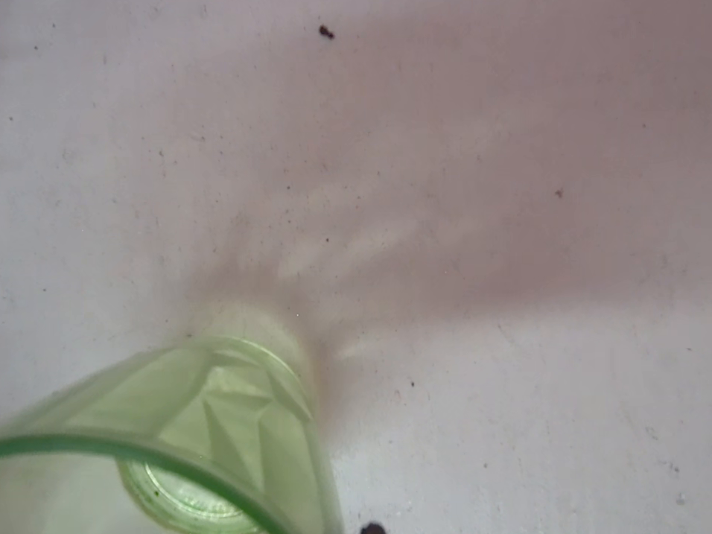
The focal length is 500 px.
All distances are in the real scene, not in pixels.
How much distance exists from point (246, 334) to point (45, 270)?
77mm

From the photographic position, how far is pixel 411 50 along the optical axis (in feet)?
0.529

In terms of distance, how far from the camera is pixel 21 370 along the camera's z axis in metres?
0.177

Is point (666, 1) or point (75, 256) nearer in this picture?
point (666, 1)

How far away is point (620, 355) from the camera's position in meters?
0.156

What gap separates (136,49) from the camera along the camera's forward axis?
0.171 m

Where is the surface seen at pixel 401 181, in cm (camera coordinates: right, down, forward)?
(1.4, -2.6, 16.2)

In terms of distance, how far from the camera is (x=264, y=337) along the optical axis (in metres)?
0.168

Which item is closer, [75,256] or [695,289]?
[695,289]

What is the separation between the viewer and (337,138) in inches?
6.46

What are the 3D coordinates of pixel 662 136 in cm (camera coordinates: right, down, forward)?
(9.2, -3.7, 15.4)

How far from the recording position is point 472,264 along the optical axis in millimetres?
160

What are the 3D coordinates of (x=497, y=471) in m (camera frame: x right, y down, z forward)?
(0.045, 0.061, 0.160)

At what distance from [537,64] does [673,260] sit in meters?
0.069

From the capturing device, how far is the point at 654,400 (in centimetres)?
15.5

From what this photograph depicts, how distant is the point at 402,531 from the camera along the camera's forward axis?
0.164 meters

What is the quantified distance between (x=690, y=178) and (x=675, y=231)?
0.015 meters

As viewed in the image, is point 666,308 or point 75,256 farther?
point 75,256

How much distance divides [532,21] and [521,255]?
6.8 centimetres

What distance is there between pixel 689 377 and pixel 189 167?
170 mm

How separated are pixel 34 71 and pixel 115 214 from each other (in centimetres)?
5.7
